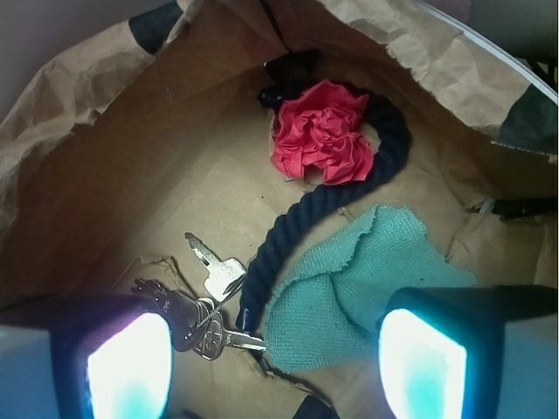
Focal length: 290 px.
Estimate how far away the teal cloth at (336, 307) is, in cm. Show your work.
Actual size ≈ 11.2 cm
Endpoints: (267, 358), (427, 241)
Size in pixels = √((427 - 267)² + (358 - 241)²) = 198 px
Distance = focal length · actual size / size in pixels = 290 · 11.2 / 198 = 16.4 cm
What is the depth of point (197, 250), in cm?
18.7
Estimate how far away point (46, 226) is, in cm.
14.2
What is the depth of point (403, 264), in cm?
16.6
